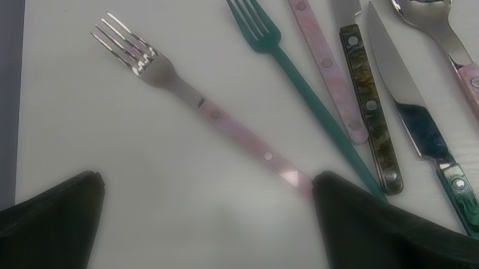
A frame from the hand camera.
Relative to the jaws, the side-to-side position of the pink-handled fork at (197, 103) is ten millimetres left.
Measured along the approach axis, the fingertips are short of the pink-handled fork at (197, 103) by one hundred nine millimetres.
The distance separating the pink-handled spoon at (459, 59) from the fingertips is one hundred ninety-six millimetres.
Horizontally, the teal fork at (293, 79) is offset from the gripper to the right.
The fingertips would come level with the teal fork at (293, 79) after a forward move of one hundred thirteen millimetres.
